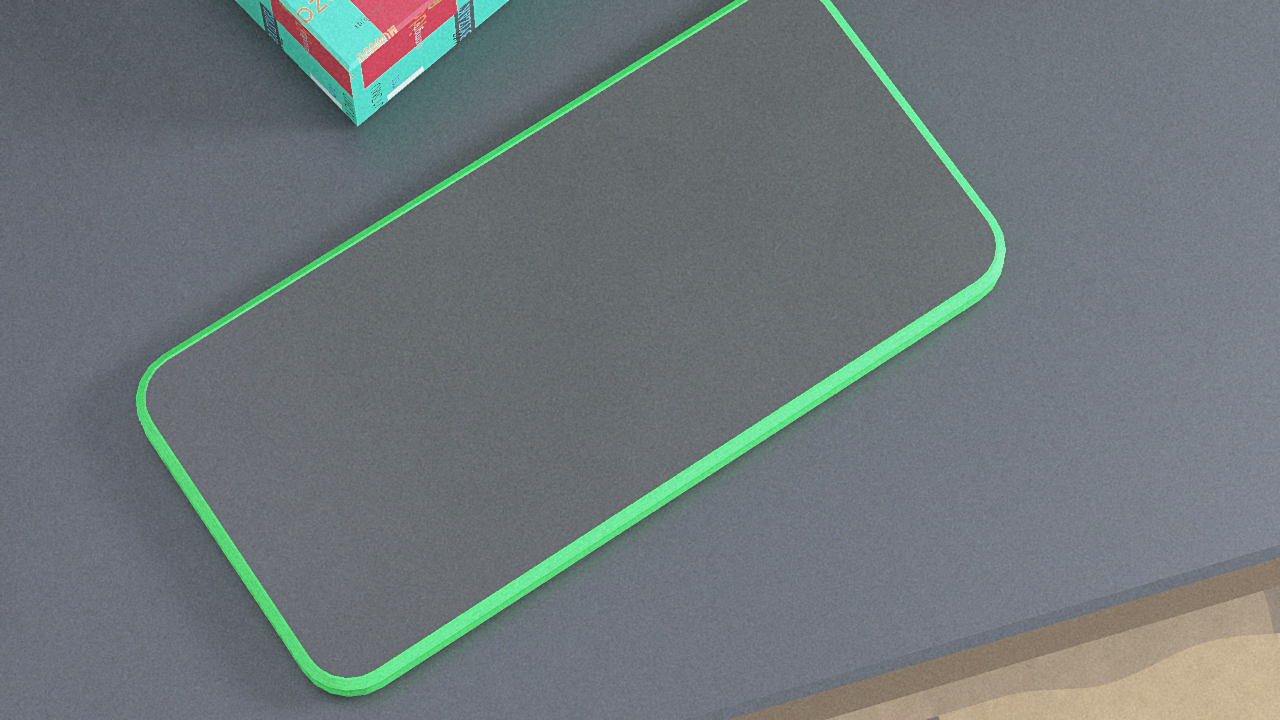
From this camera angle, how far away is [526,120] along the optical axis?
28.62 inches

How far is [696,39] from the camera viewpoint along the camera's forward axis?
724 millimetres

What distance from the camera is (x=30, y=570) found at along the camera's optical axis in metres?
0.696

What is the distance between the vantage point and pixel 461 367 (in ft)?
2.301

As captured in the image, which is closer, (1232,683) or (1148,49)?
(1148,49)

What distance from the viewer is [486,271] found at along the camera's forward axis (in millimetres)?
708

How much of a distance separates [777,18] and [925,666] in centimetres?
13.3

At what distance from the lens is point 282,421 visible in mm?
697

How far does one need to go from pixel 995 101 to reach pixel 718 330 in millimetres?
77

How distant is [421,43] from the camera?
71.6cm

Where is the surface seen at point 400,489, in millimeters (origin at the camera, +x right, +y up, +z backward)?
(-46, -25, -693)

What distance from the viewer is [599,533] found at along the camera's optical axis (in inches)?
27.24

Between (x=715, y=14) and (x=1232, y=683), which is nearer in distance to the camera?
(x=715, y=14)

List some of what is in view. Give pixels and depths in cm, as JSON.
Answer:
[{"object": "phone", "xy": [566, 336], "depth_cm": 70.4}]

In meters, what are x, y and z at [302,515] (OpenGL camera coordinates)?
(-0.064, -0.030, -0.691)

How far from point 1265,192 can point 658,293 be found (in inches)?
4.87
